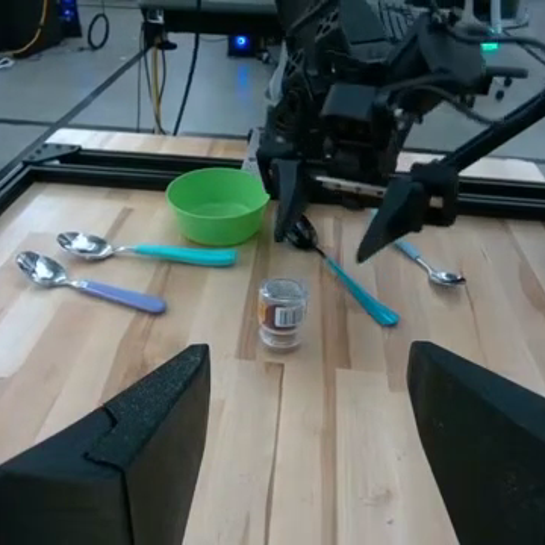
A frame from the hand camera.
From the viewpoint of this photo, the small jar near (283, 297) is 40.3 centimeters away.
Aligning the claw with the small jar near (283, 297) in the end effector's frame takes 0.3 centimeters to the right and 9.8 centimeters down.
